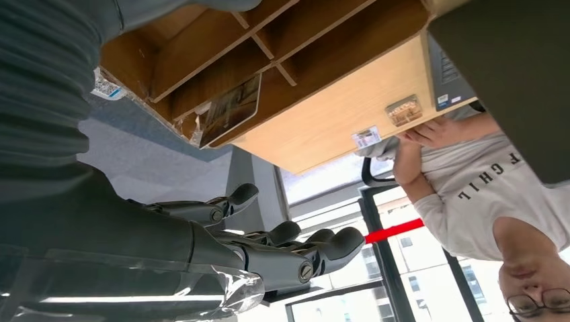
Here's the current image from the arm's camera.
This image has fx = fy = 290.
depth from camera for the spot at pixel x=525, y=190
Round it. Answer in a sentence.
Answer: The distance from the camera to the spot at pixel x=525, y=190 is 31 in.
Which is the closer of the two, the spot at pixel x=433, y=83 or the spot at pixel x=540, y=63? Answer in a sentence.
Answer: Checking the spot at pixel x=433, y=83 against the spot at pixel x=540, y=63, the one with less depth is the spot at pixel x=540, y=63.
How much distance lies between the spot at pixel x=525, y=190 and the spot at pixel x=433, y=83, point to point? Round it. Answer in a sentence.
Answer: The real-world distance between the spot at pixel x=525, y=190 and the spot at pixel x=433, y=83 is approximately 22 in.
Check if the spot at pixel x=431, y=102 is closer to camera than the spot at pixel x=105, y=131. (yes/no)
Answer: yes
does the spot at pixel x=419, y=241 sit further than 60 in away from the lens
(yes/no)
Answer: yes
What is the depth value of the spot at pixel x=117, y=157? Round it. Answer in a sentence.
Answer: The distance from the camera to the spot at pixel x=117, y=157 is 74 in.
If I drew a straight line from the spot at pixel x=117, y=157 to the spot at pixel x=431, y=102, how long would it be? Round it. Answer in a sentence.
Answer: The distance from the spot at pixel x=117, y=157 to the spot at pixel x=431, y=102 is 75 in.
